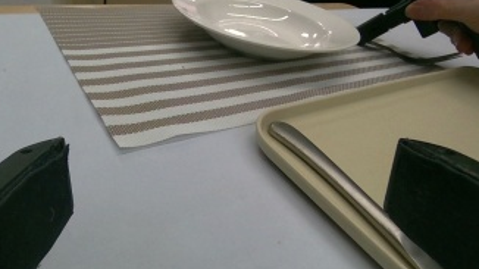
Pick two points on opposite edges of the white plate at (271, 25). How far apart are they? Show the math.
Physical size ≈ 19.1 cm
Edges: (172, 1), (351, 46)
Apparent size = sqrt((351 - 172)^2 + (46 - 1)^2) = 185 px
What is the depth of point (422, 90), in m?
0.334
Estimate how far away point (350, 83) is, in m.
0.332
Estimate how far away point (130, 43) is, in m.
0.327
